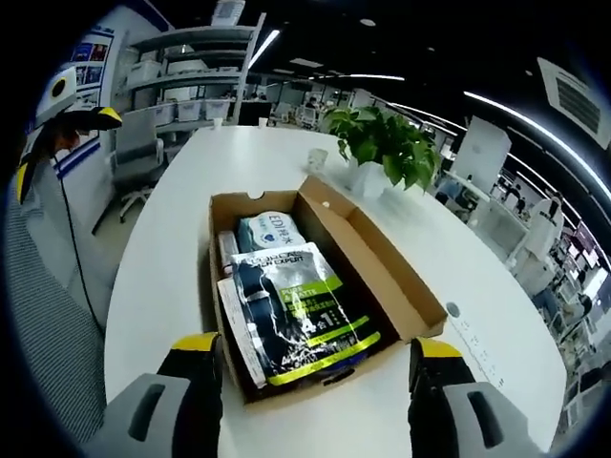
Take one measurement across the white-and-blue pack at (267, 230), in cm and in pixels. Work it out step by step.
True size ≈ 9.6 cm
Edges: (236, 235), (296, 226)
Size in pixels = √((296 - 236)² + (235 - 226)²) = 61 px
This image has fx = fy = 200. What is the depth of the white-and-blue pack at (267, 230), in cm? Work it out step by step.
Distance from the camera = focal length · true size / size in pixels = 200 · 9.6 / 61 = 31.5 cm
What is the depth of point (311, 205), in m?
0.323
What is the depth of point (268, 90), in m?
4.955
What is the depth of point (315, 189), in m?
0.367
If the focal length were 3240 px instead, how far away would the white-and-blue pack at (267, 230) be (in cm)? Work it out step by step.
Distance from the camera = focal length · true size / size in pixels = 3240 · 9.6 / 61 = 509.9 cm
